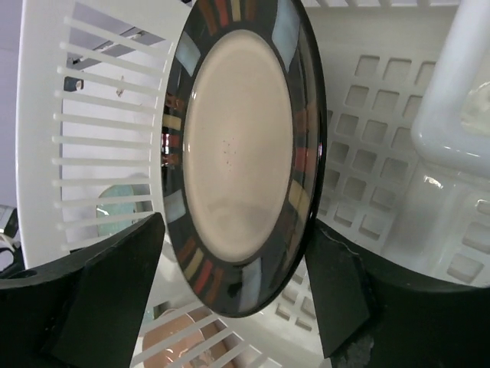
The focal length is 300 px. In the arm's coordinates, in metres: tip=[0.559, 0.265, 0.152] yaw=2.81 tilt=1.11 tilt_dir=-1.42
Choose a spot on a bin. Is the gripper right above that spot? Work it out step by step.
Bin: pixel (46, 114)
Going straight down, the gripper lands at: (333, 214)
Error right in the picture ≈ -0.221 m
Error up in the picture ≈ 0.089 m
Picture right, in the arm's axes = (cos(yaw), sin(yaw)) = (cos(2.81), sin(2.81)) = (-0.946, 0.326)
Picture up, in the arm's axes = (-sin(yaw), cos(yaw)) = (-0.326, -0.946)
Move = error right · picture right + error up · picture up = -0.221 · (-0.946, 0.326) + 0.089 · (-0.326, -0.946) = (0.180, -0.156) m
Goal = tip + move = (0.559, 0.265) + (0.180, -0.156) = (0.739, 0.109) m
Length of the move = √(0.180² + (-0.156)²) = 0.238 m
Lined up (within 0.02 m)? 0.238 ≥ 0.02, so no
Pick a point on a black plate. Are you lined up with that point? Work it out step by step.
Black plate: pixel (236, 146)
Going straight down, the gripper lands at: (333, 214)
Error right in the picture ≈ -0.023 m
Error up in the picture ≈ 0.044 m
Picture right, in the arm's axes = (cos(yaw), sin(yaw)) = (cos(2.81), sin(2.81)) = (-0.946, 0.326)
Picture up, in the arm's axes = (-sin(yaw), cos(yaw)) = (-0.326, -0.946)
Move = error right · picture right + error up · picture up = -0.023 · (-0.946, 0.326) + 0.044 · (-0.326, -0.946) = (0.007, -0.049) m
Goal = tip + move = (0.559, 0.265) + (0.007, -0.049) = (0.566, 0.216) m
Length of the move = √(0.007² + (-0.049)²) = 0.049 m
Lined up (within 0.02 m)? 0.049 ≥ 0.02, so no
